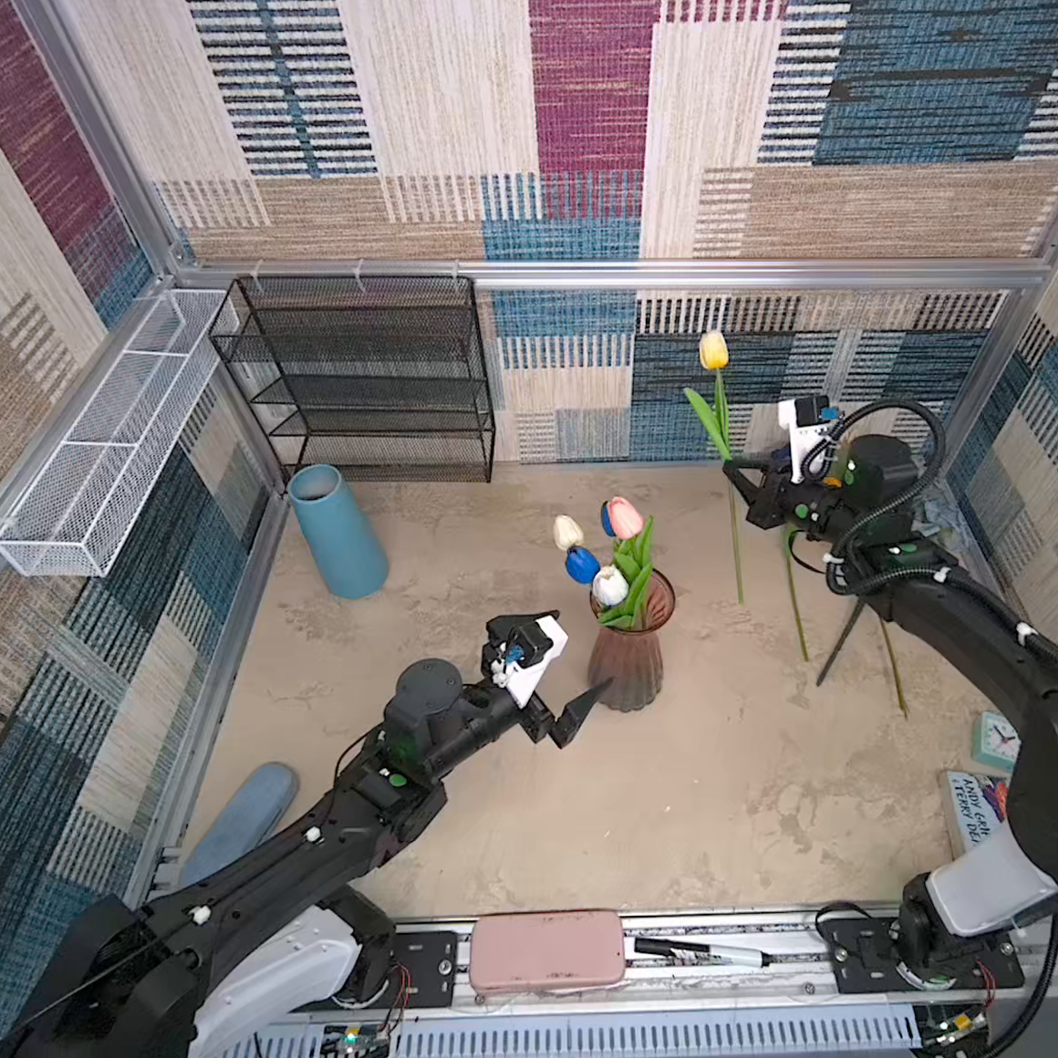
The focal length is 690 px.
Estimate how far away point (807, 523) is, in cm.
75.8
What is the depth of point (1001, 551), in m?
1.121
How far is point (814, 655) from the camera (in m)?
0.999
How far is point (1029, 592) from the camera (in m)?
1.055
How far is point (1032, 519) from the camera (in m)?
1.047
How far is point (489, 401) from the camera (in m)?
1.121
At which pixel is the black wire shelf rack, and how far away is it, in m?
(387, 378), 1.132 m
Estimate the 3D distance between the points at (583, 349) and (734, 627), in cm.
49.3
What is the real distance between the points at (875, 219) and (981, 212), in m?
0.146
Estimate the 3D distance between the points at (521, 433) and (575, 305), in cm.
26.7
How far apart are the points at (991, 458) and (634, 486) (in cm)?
58.8
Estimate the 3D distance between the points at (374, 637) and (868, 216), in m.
0.914
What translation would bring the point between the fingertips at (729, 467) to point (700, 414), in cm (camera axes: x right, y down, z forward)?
-4.1, -6.0, -3.4
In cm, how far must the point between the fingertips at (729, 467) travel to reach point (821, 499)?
14.2
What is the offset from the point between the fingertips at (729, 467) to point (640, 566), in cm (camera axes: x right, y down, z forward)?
-11.5, 12.0, -6.9
